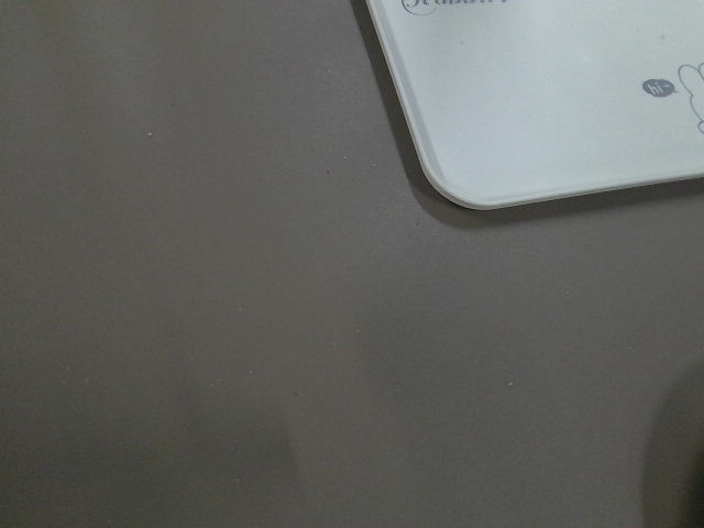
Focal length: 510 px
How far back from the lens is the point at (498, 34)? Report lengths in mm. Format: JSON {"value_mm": 363}
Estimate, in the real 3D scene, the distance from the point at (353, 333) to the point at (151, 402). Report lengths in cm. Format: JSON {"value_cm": 10.0}
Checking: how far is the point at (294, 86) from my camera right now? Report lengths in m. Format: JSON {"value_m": 0.316}
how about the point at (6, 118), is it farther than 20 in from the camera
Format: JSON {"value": false}
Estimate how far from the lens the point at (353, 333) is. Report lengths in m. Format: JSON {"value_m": 0.262}
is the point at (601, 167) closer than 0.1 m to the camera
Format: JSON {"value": false}
